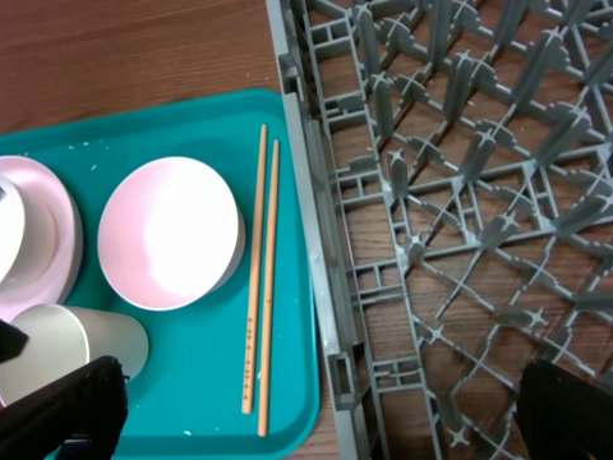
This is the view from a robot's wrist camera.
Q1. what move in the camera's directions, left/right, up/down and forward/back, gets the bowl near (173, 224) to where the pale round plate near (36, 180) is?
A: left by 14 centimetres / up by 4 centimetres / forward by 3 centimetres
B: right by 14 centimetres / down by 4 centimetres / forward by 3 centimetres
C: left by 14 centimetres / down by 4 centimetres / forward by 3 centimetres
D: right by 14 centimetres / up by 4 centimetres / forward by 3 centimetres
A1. A

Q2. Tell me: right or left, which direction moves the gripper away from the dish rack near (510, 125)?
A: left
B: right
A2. A

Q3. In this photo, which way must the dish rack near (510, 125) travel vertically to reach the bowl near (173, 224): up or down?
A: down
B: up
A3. A

